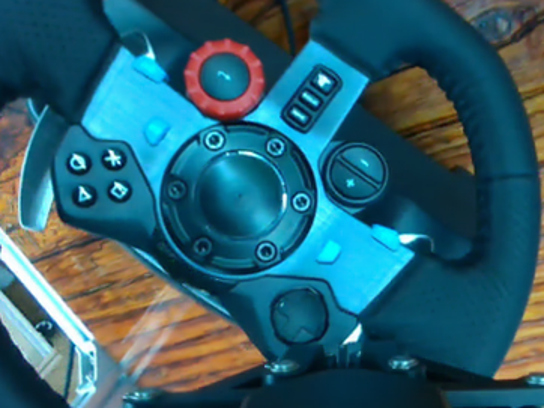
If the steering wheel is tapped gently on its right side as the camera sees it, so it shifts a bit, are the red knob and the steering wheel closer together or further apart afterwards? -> Further apart.
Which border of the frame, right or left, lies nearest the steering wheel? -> Left.
